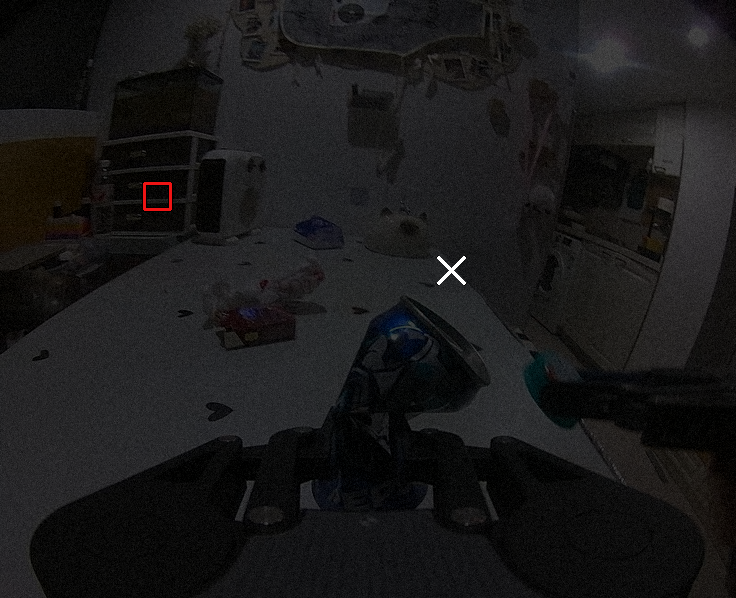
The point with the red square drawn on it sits 0.743 m from the camera.
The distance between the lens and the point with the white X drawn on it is 0.819 m.
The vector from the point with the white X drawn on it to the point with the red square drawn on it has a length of 0.806 m.
